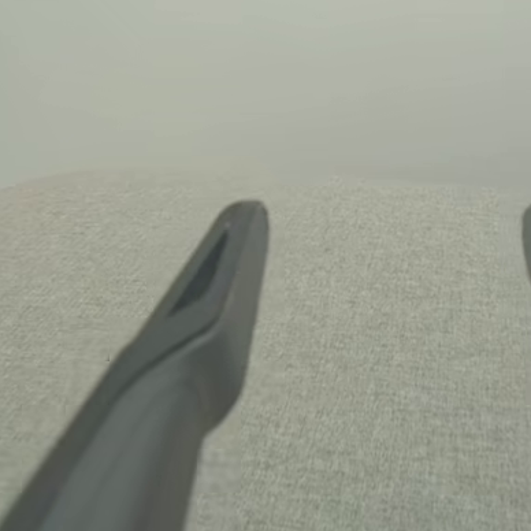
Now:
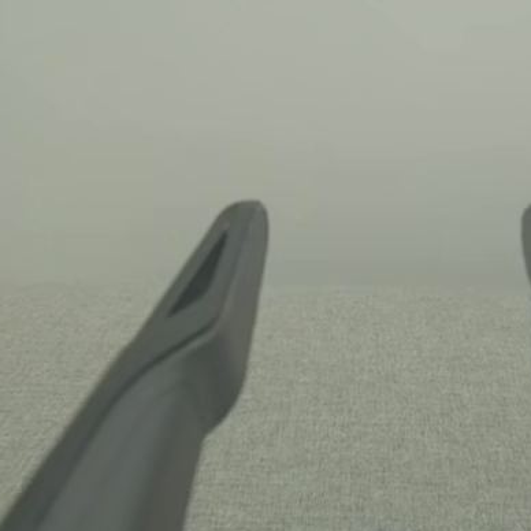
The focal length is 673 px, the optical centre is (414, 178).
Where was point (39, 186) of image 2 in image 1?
[175, 84]
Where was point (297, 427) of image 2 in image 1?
[477, 316]
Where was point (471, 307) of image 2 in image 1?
out of view
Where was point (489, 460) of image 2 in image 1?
out of view
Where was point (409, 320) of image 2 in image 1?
out of view
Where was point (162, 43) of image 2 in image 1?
out of view
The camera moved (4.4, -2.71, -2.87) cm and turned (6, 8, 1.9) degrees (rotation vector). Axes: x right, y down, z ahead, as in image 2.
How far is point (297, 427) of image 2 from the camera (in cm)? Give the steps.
Match in image 1: (477, 316)
Lens distortion: small
Corrected for the turn = (477, 316) rotated by (-6, -8, -1.9) degrees = (389, 390)
Parallax in x = 389 - 297 = 92 px
Pixels from centre = 389 - 414 = -25 px
Depth = (focal length * move right - pixels from centre * move ahead) / parallax = (673 * 4.4 - (-25) * (-2.87)) / 92 = (2961.2 - 71.75) / 92 = 2889.45 / 92 = 31.4 cm
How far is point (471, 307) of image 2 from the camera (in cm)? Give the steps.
Match in image 1: out of view, so can't triangulate
Estimated depth ~ 43.3 cm
